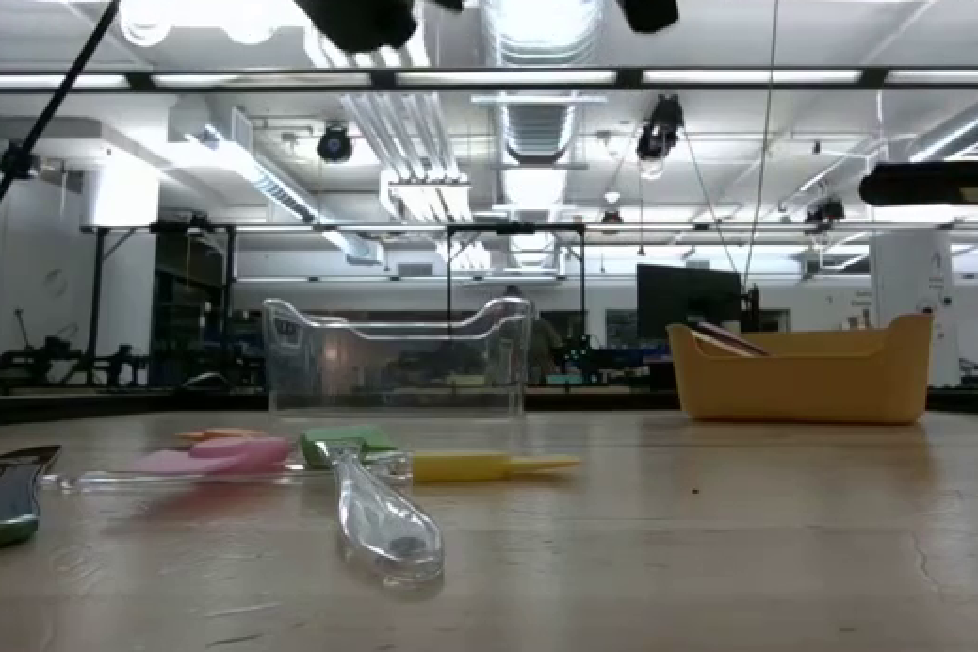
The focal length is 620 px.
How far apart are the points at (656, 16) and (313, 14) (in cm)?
18.8
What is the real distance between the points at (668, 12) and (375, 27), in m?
0.164
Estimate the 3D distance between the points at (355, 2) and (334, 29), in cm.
2.4
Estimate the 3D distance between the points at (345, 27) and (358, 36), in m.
0.010
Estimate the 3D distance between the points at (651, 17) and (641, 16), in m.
0.006
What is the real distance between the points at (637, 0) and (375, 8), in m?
0.150
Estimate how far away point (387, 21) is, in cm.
31.6
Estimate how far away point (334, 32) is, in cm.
31.8
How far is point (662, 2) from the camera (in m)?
0.345
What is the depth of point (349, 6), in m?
0.295
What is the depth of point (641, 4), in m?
0.351
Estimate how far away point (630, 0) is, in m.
0.362
